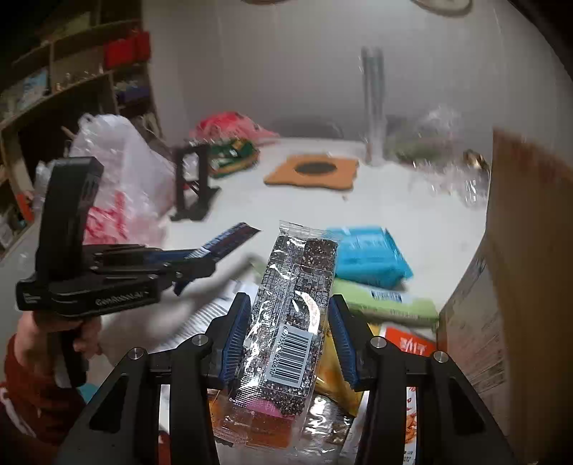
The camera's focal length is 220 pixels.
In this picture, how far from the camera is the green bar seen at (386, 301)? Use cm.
17.7 cm.
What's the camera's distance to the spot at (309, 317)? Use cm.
11.8 cm.
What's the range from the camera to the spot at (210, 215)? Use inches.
15.2 in.
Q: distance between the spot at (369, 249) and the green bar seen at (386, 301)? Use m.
0.057 m.
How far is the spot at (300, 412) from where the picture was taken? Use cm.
8.5 cm.
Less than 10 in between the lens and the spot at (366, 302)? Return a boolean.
True
